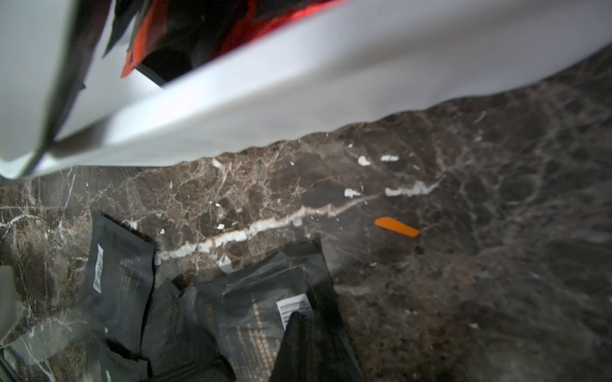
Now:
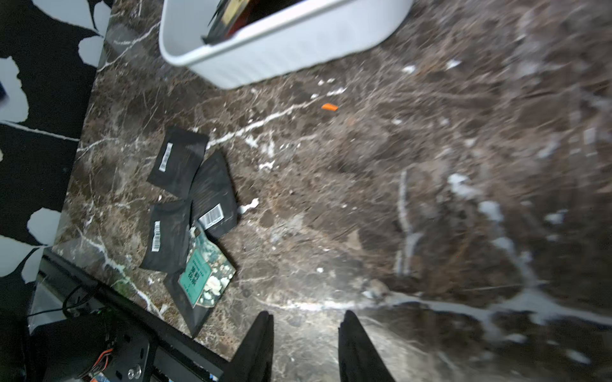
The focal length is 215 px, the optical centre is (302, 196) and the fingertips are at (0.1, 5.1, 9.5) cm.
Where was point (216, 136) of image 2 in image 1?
[167, 244]
